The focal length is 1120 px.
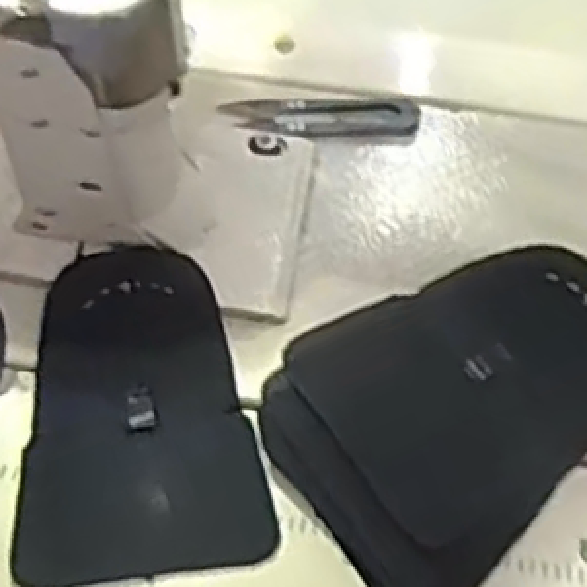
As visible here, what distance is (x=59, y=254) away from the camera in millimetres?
531

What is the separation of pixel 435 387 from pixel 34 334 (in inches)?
7.28

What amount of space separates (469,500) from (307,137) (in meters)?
0.203

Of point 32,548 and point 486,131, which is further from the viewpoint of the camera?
point 486,131

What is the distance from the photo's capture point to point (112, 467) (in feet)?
1.586

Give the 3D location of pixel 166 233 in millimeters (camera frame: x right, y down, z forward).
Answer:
(-58, -28, 513)

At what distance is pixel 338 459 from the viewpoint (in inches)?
18.45

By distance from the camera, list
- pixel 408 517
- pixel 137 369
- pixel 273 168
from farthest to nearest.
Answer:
pixel 273 168, pixel 137 369, pixel 408 517

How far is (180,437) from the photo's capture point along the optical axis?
0.490 m

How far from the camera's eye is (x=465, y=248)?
54.3 cm

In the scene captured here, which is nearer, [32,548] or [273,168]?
[32,548]

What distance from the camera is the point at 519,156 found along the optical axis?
570 millimetres

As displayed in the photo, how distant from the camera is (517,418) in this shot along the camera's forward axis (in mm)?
466

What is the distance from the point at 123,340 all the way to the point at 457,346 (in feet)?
0.485

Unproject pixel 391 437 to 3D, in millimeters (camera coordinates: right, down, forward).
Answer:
(40, 58, 466)

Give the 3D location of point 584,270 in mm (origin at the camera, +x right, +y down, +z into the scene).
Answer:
(131, -11, 509)

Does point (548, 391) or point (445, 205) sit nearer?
point (548, 391)

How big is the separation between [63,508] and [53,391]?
0.052 metres

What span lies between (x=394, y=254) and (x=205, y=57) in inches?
5.90

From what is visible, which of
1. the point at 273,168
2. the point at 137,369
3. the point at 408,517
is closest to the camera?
the point at 408,517

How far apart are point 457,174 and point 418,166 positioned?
0.066 feet

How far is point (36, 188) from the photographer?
0.492 meters

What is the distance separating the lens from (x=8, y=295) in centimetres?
51.7
